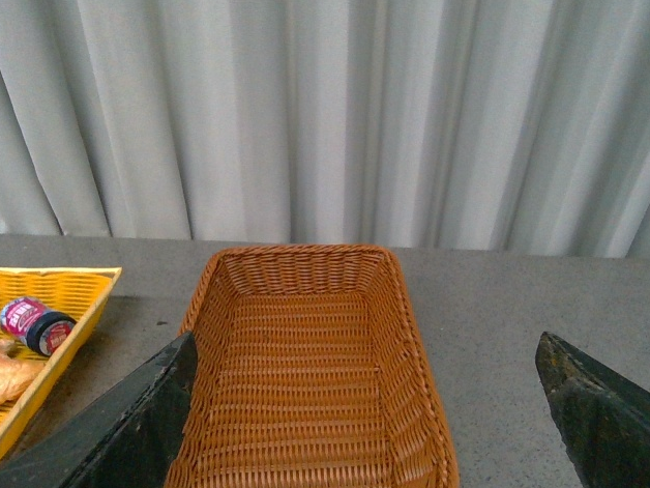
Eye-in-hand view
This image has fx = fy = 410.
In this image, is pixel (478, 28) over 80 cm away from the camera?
no
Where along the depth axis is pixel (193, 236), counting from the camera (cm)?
72.2
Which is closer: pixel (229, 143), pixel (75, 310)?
pixel (75, 310)
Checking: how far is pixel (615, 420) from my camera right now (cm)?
7.4
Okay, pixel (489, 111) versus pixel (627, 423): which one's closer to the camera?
pixel (627, 423)
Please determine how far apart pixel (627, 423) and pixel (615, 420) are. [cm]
0.3
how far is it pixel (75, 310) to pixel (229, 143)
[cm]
30.7
